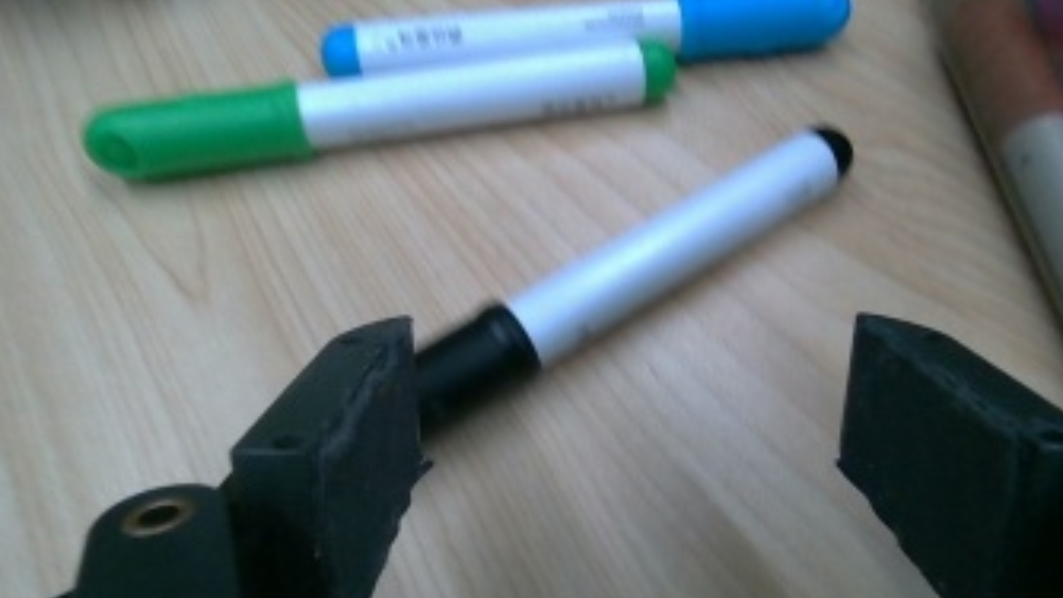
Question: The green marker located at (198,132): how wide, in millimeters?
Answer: 13 mm

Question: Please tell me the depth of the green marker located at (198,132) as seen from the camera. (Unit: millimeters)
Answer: 150 mm

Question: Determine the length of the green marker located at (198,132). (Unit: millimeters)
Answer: 132 mm

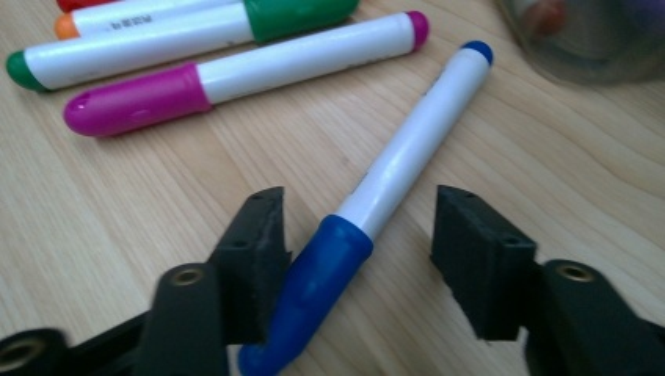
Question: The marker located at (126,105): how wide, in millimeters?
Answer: 14 mm

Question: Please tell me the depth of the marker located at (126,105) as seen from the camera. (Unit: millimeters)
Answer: 114 mm

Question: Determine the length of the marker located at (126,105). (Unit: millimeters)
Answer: 134 mm

